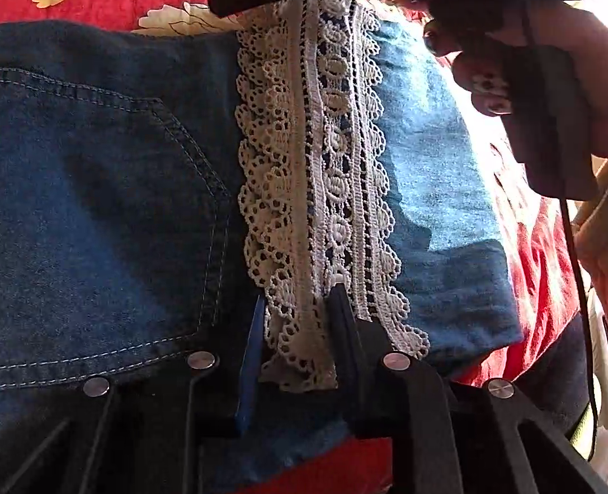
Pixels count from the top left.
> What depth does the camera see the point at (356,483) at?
5.3 inches
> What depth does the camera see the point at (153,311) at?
3.9 inches
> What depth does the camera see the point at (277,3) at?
5.5 inches
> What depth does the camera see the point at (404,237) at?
6.1 inches
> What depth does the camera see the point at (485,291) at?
6.7 inches
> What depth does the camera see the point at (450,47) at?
4.9 inches
